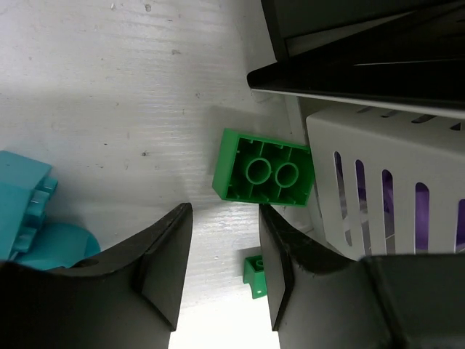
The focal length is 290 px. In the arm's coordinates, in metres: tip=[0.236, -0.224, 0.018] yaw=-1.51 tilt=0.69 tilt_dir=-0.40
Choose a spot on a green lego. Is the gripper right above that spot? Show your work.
Green lego: at (259, 170)
Going straight down, the gripper lands at: (218, 203)
Gap right in the picture ≈ 0.016 m
Gap up in the picture ≈ 0.021 m
Picture right, in the arm's axes = (cos(yaw), sin(yaw)) = (cos(-1.51), sin(-1.51)) = (0.061, -0.998)
Picture up, in the arm's axes = (-sin(yaw), cos(yaw)) = (0.998, 0.061)
Move = gap right × picture right + gap up × picture up = 0.016 × (0.061, -0.998) + 0.021 × (0.998, 0.061) = (0.022, -0.015) m
New position = tip + move = (0.236, -0.224) + (0.022, -0.015) = (0.258, -0.239) m
Distance to move = √(0.022² + (-0.015)²) = 0.027 m
Lined up (within 0.02 m)? 0.027 ≥ 0.02, so no
